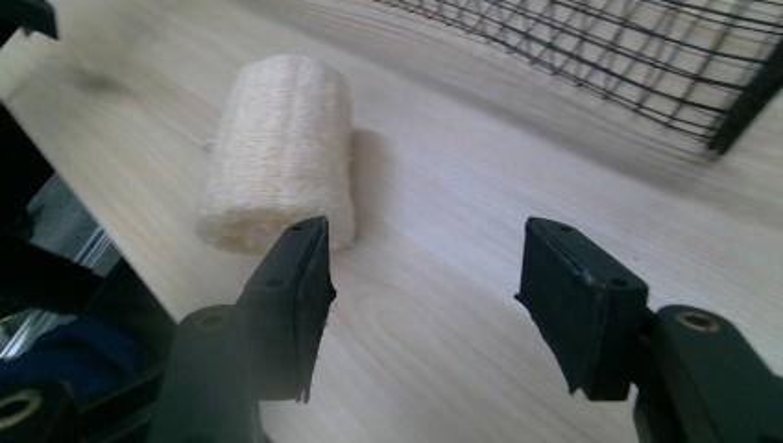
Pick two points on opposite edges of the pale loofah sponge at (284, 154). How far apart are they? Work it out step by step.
Physical size ≈ 5.6 cm
Opposite edges: (211, 154), (348, 154)
Size in the image = 348 - 211 = 137 px
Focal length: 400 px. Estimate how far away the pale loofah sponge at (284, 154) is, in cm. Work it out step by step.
Depth = focal length × physical size / size in the image = 400 × 5.6 / 137 = 16.4 cm
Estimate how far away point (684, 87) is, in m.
0.165
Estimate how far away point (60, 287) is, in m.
0.461
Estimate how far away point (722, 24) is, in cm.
16.7
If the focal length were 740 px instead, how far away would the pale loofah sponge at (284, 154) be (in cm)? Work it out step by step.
Depth = focal length × physical size / size in the image = 740 × 5.6 / 137 = 30.2 cm
